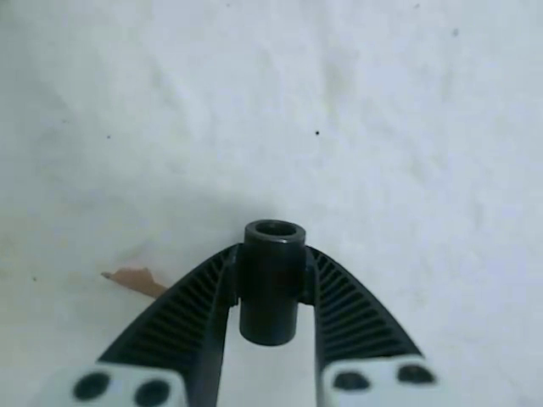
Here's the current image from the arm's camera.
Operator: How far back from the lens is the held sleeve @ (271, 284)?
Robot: Maybe 11.8 centimeters.
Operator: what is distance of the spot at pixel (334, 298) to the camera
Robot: I'd estimate 10.3 centimeters.
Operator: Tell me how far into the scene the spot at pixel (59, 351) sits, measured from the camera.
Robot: That's 14.4 centimeters.
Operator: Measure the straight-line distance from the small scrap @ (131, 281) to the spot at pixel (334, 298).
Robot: My estimate is 7.8 centimeters.
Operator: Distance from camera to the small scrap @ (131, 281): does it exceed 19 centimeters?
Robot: No
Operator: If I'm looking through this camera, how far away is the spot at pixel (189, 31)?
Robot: The camera is 12.6 centimeters from the spot at pixel (189, 31).
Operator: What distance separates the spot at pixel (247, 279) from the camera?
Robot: About 12.2 centimeters from the camera.
